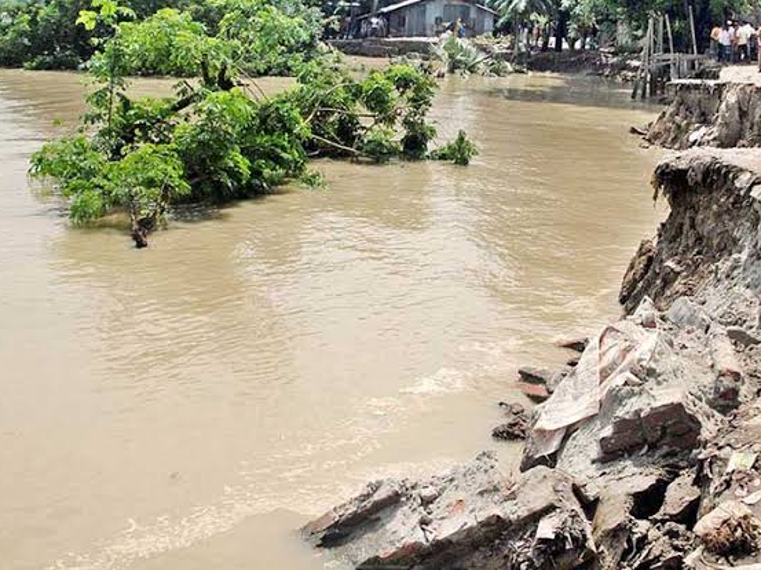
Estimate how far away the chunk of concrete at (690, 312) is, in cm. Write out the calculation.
Endpoints: (670, 304), (708, 328)
Real size ≈ 34.2 cm
Apparent size = √((708 − 670)² + (328 − 304)²) = 45 px
Focal length ≈ 880 px
Depth = focal length × real size / apparent size = 880 × 34.2 / 45 = 668.8 cm
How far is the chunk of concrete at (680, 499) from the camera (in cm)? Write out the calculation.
Endpoints: (692, 471), (671, 521)
Real size ≈ 23.1 cm
Apparent size = √((692 − 671)² + (521 − 471)²) = 54 px
Depth = focal length × real size / apparent size = 880 × 23.1 / 54 = 376.4 cm
